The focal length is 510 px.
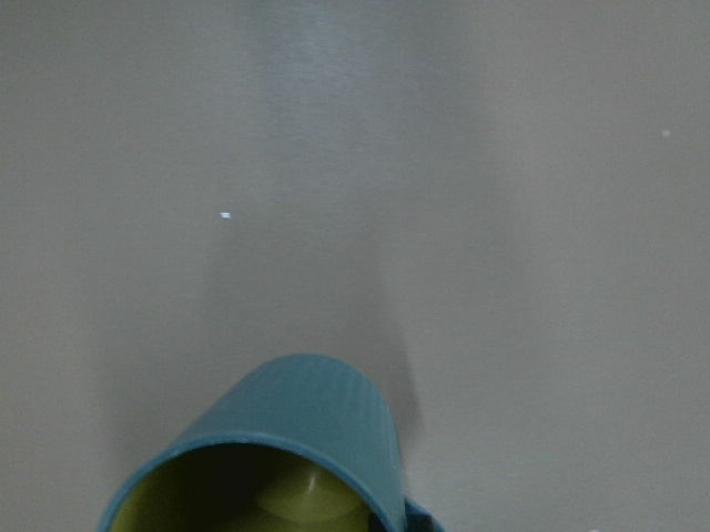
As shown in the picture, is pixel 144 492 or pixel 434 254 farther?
pixel 434 254

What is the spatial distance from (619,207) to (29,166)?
29.9 cm

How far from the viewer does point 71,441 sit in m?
0.259

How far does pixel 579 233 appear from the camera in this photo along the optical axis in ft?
0.835

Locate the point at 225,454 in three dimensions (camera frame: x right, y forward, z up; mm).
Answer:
(-54, 211, -78)

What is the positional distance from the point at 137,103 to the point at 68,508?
8.21 inches

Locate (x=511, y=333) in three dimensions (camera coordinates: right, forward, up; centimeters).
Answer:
(7.7, 25.5, -3.4)

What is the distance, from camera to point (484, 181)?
25.6cm

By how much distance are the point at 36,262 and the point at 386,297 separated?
0.180 meters

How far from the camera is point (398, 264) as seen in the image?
25.7 cm

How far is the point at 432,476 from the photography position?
0.254 metres

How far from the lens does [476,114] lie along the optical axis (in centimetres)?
25.7

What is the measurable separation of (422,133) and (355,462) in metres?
0.170

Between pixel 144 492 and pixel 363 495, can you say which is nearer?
pixel 363 495

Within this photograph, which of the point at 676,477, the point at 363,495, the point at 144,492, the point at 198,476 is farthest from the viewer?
the point at 676,477

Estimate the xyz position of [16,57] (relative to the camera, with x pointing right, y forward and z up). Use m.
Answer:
(-0.176, 0.264, 0.107)

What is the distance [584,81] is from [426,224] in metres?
0.106

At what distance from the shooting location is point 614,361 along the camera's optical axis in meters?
0.253

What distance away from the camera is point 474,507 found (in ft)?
0.831

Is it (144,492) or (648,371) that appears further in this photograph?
(648,371)

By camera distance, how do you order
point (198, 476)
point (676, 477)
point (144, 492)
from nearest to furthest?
point (144, 492) → point (198, 476) → point (676, 477)

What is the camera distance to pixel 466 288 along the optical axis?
25.6cm

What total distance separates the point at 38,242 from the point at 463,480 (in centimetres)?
24.6
